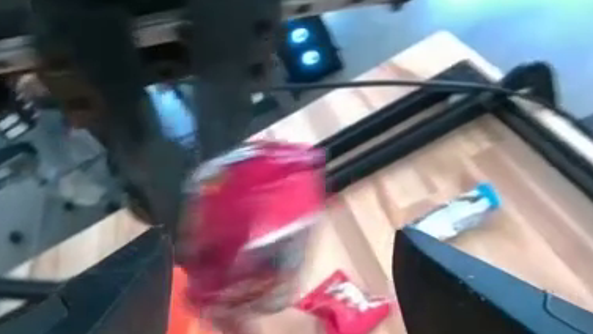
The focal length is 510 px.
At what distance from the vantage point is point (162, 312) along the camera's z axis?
9.1 centimetres

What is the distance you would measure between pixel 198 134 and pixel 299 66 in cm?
208.8

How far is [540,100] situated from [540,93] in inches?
0.46

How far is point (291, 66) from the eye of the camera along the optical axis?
85.86 inches

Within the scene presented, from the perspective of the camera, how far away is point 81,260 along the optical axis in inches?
28.47

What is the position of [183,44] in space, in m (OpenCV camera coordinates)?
(-0.038, -0.041, 0.170)

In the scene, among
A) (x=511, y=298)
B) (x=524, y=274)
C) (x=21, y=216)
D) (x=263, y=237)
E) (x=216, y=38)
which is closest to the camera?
(x=511, y=298)

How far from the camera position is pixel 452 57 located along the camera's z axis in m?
0.674

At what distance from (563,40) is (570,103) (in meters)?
0.342

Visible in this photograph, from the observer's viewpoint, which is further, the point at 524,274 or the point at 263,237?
the point at 524,274

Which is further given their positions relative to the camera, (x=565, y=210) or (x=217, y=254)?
(x=565, y=210)

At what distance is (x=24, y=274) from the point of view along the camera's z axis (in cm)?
76.2

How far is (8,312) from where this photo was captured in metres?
0.680

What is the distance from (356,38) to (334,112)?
1903mm

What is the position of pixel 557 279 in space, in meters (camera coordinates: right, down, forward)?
(0.207, 0.090, 0.428)

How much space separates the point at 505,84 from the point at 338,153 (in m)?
0.196

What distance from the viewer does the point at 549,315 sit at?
0.072 m

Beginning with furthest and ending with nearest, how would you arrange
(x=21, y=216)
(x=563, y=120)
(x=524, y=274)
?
(x=21, y=216) → (x=563, y=120) → (x=524, y=274)

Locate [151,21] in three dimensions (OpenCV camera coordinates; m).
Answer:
(-0.046, -0.046, 0.158)

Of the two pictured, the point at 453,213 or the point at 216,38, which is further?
the point at 453,213

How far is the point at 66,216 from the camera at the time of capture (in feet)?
7.944

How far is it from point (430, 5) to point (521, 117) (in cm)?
206.5

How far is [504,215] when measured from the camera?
0.490 m
